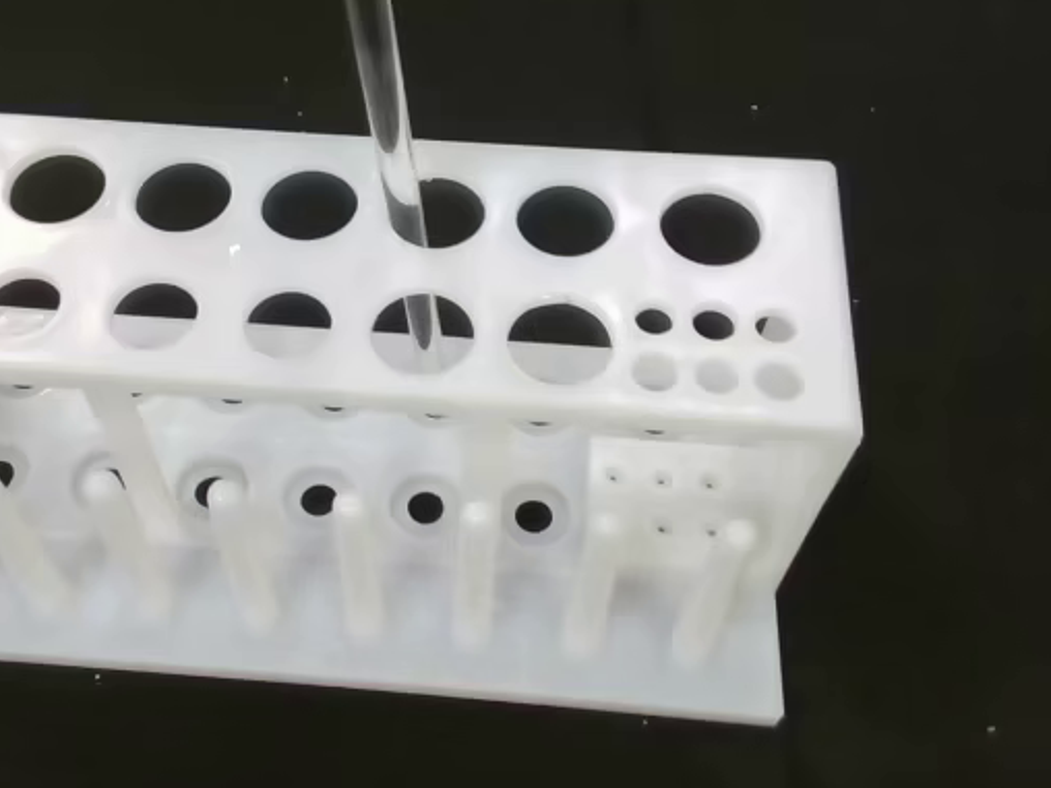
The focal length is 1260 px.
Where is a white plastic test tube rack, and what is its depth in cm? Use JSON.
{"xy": [125, 406], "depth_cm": 26.9}
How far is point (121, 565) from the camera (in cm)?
29.2
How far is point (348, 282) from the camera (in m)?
0.267
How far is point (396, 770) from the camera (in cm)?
30.0
